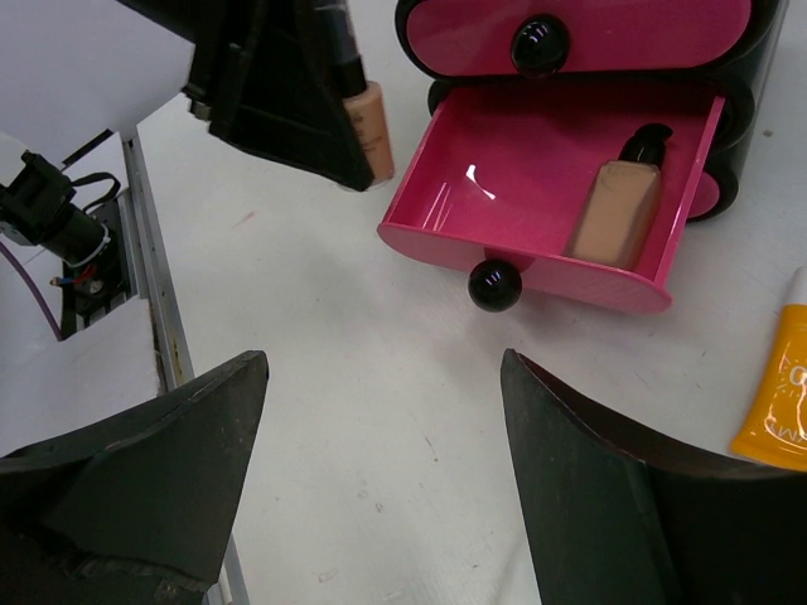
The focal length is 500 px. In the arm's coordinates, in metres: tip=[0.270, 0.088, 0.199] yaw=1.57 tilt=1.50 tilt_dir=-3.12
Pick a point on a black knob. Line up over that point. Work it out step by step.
Black knob: at (494, 285)
Going straight down, the gripper lands at: (504, 505)
Offset right in the picture: about 0.023 m, after correcting for the viewing angle (in raw pixels, the point is left of the landing spot)
Offset up in the picture: about 0.095 m
Picture right, in the arm's axes = (cos(yaw), sin(yaw)) = (cos(1.57), sin(1.57)) = (0.001, 1.000)
Picture up, in the arm's axes = (-sin(yaw), cos(yaw)) = (-1.000, 0.001)
Move = offset right * picture right + offset up * picture up = 0.023 * (0.001, 1.000) + 0.095 * (-1.000, 0.001) = (-0.095, 0.023) m
New position = tip + move = (0.270, 0.088) + (-0.095, 0.023) = (0.175, 0.111) m
Distance to move = sqrt((-0.095)^2 + 0.023^2) = 0.098 m
Lined up before moving (within 0.02 m)? 0.098 >= 0.02, so no
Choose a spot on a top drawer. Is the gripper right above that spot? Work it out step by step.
Top drawer: at (568, 32)
Going straight down, the gripper lands at: (504, 505)
Offset right in the picture: about 0.086 m
Offset up in the picture: about 0.187 m
Picture right, in the arm's axes = (cos(yaw), sin(yaw)) = (cos(1.57), sin(1.57)) = (0.001, 1.000)
Picture up, in the arm's axes = (-sin(yaw), cos(yaw)) = (-1.000, 0.001)
Move = offset right * picture right + offset up * picture up = 0.086 * (0.001, 1.000) + 0.187 * (-1.000, 0.001) = (-0.187, 0.086) m
New position = tip + move = (0.270, 0.088) + (-0.187, 0.086) = (0.083, 0.174) m
Distance to move = sqrt((-0.187)^2 + 0.086^2) = 0.206 m
Lined up (within 0.02 m)? 0.206 >= 0.02, so no
